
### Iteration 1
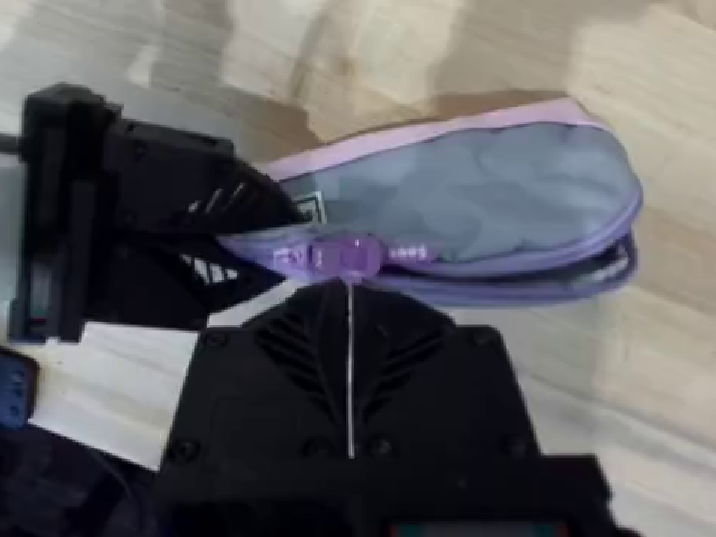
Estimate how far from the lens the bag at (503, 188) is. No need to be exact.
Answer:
around 251 millimetres
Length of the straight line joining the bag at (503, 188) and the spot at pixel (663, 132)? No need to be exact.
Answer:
around 113 millimetres
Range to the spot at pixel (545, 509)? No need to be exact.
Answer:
around 97 millimetres

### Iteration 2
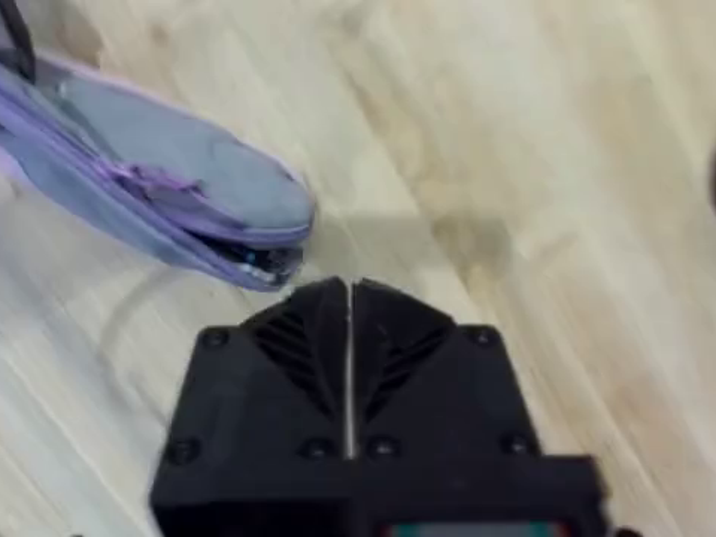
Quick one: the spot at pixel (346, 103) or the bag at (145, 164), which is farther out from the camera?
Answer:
the spot at pixel (346, 103)
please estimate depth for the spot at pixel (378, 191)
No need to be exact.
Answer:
around 365 millimetres
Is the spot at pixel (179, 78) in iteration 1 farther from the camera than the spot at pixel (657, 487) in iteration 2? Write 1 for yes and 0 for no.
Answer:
0
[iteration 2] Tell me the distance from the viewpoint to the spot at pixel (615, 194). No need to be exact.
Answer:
around 388 millimetres
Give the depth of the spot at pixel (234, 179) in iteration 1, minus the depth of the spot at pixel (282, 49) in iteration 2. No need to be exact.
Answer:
-109 millimetres
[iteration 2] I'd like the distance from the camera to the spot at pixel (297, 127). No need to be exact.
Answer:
around 352 millimetres
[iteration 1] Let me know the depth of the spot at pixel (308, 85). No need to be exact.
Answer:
around 306 millimetres
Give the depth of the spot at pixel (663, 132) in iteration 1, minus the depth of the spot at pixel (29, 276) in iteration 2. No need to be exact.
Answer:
-49 millimetres
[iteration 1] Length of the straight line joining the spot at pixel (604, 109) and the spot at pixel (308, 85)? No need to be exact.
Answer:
around 162 millimetres
